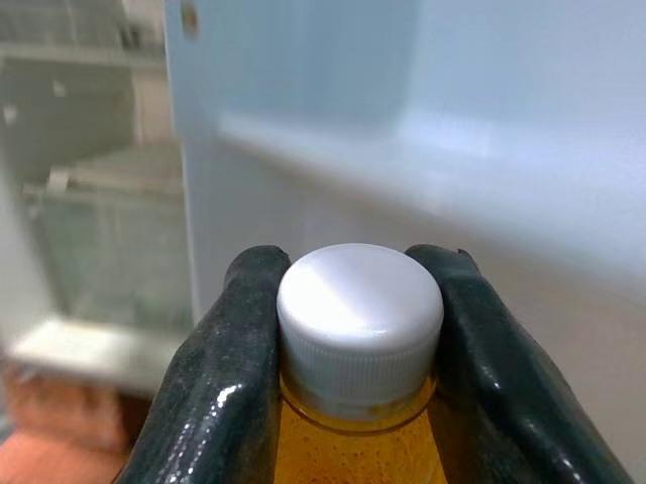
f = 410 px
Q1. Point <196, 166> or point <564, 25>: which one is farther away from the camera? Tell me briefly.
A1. Point <196, 166> is further away.

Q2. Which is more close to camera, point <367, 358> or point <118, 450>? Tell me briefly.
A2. Closer: point <367, 358>

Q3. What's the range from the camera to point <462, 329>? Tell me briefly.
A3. I'd estimate 0.064m.

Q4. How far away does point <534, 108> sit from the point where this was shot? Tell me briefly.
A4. That's 0.149m.

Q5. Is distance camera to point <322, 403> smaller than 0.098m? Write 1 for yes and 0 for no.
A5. 1

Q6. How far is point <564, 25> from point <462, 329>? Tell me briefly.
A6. Close to 0.126m.

